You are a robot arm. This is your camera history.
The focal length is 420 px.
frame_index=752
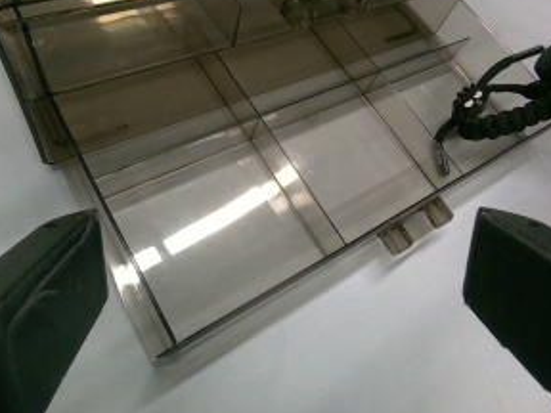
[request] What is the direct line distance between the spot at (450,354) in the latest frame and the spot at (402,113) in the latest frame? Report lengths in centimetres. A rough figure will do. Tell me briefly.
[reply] Looks like 12 centimetres.
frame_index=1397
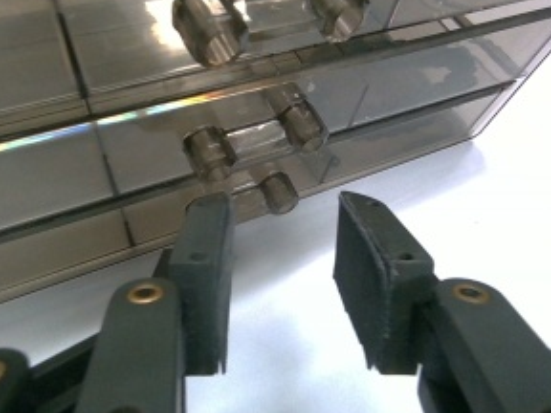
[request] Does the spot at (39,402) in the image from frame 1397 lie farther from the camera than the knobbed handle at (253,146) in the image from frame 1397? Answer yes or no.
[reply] no
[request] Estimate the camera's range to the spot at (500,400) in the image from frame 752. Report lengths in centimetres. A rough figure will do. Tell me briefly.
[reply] 17 centimetres, roughly.
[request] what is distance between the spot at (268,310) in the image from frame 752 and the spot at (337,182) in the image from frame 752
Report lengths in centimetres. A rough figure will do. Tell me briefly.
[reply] About 7 centimetres, straight-line.
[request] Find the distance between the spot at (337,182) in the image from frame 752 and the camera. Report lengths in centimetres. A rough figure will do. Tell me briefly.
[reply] 19 centimetres from the camera.
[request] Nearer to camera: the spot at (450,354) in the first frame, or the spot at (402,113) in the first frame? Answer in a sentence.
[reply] The closer one is the spot at (450,354) in the first frame.
